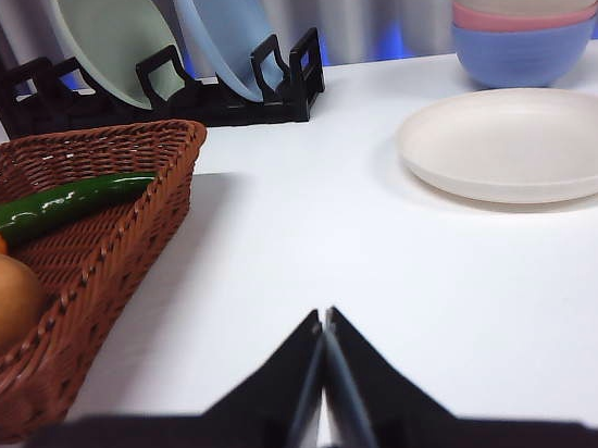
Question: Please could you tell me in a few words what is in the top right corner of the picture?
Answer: A stack of bowls

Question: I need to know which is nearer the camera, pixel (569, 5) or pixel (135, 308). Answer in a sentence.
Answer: It looks like pixel (135, 308) is nearer.

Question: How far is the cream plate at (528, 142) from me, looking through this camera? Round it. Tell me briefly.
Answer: Estimated at 0.43 meters.

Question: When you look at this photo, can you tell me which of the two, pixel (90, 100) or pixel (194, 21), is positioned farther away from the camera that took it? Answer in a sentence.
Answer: Pixel (90, 100) is further away.

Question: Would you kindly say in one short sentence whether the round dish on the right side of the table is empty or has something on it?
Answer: The dish is empty.

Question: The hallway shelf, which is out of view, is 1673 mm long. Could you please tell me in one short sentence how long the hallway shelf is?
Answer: The hallway shelf is 1673 mm long.

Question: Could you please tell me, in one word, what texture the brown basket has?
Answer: Woven

